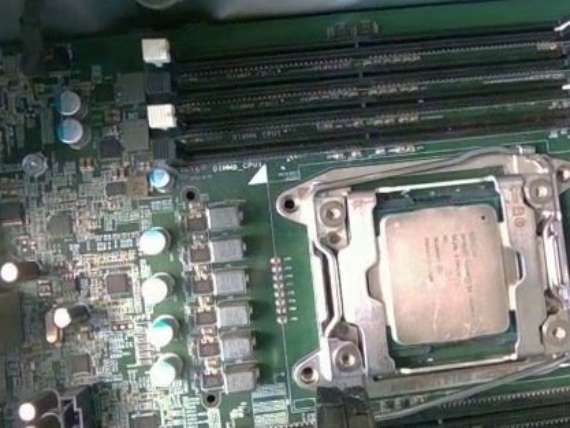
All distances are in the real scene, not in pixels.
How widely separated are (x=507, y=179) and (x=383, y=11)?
70mm

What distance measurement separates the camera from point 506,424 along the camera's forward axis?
17.5 centimetres

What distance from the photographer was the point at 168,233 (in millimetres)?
179

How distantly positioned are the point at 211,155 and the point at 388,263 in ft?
0.219

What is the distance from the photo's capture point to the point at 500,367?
176 mm

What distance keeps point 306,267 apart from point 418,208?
0.135 ft

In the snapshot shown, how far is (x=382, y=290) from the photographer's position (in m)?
0.173

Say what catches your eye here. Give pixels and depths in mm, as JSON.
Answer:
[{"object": "green motherboard", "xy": [78, 214], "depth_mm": 179}, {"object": "cpu cover", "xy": [541, 275], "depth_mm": 173}]

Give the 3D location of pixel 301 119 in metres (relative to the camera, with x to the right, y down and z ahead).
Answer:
(0.005, -0.031, 0.176)

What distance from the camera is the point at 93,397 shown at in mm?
178

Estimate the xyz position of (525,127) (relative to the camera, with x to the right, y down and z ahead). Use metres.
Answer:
(0.081, -0.029, 0.177)

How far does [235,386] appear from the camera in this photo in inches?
6.76

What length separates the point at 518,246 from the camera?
17.2 cm

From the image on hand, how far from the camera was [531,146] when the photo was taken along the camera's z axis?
174 millimetres

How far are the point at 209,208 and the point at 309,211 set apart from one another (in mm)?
32
